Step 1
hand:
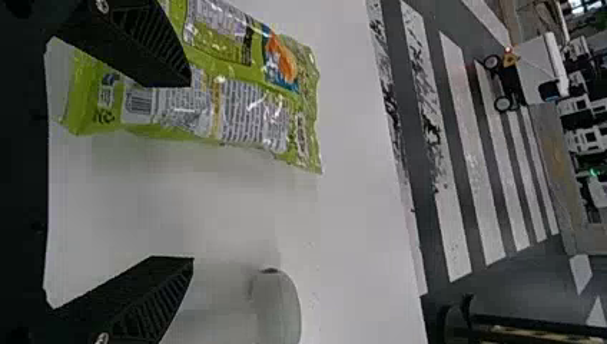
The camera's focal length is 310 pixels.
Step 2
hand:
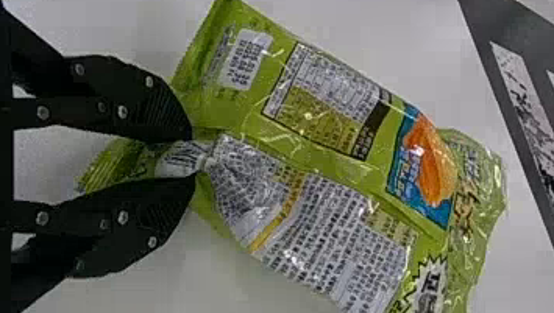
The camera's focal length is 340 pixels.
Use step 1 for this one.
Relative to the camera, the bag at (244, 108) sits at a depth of 0.9 feet.
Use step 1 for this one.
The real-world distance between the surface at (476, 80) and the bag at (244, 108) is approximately 12.9 feet.
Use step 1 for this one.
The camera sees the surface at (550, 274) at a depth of 13.3 feet.
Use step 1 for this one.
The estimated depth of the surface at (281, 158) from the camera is 1.0 feet.
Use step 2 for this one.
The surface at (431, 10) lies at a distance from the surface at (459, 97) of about 0.5 feet.
